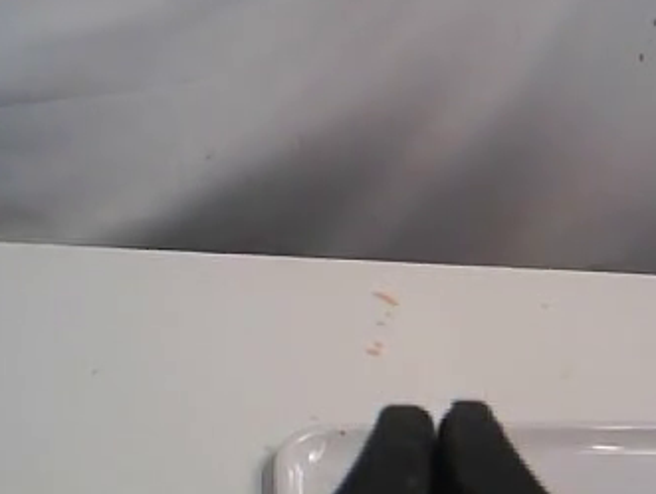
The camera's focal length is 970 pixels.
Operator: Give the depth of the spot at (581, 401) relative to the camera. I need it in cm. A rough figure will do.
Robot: Roughly 61 cm.
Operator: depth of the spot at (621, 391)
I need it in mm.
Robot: Roughly 617 mm.
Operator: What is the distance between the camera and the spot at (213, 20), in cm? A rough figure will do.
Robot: Roughly 80 cm.
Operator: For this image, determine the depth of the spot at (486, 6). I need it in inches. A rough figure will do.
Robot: Roughly 32 in.
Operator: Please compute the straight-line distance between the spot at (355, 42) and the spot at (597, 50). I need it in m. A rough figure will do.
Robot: Roughly 0.21 m.
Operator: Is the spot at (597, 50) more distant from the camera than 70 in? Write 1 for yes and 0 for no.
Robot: 0
